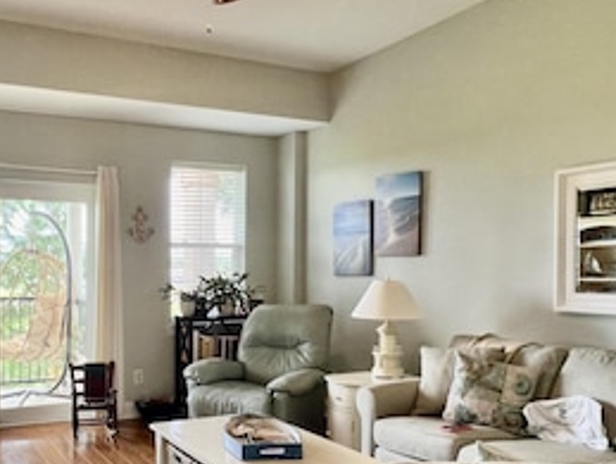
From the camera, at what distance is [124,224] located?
5026 mm

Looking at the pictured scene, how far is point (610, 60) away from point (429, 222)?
1.42m

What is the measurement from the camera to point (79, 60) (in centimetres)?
414

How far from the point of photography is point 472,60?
170 inches

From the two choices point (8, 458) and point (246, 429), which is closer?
point (246, 429)

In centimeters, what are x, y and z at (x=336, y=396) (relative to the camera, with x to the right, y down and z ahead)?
(15, 108, 401)

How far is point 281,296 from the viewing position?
575cm

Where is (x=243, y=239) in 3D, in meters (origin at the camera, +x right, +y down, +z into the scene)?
(-0.64, 0.09, 5.73)

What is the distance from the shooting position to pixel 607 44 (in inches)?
143

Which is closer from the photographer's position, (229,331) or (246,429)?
(246,429)

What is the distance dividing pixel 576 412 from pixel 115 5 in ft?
11.1

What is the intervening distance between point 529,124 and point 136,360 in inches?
132

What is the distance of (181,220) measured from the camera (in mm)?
5413

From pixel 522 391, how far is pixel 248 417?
4.54 ft

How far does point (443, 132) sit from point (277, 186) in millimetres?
1876

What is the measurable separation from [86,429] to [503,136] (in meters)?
3.62

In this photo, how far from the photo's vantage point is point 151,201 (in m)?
5.21

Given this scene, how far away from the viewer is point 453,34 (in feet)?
14.6

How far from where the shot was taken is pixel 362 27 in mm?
4515

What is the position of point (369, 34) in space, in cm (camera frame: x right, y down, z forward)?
(37, -136, 467)

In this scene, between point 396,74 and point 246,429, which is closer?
point 246,429

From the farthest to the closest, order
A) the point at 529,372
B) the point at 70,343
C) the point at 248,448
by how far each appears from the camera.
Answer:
1. the point at 70,343
2. the point at 529,372
3. the point at 248,448

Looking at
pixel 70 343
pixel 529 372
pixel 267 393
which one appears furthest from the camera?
pixel 70 343
